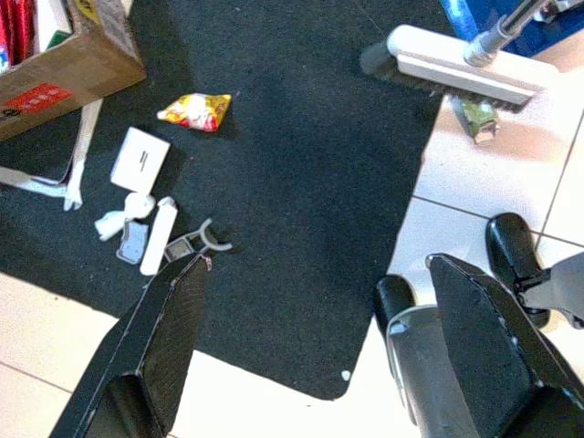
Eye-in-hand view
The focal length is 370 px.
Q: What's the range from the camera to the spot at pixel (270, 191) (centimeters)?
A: It's about 67.6 centimeters away.
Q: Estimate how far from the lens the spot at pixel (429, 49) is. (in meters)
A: Roughly 0.435 meters from the viewpoint.
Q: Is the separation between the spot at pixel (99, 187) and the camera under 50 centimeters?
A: No
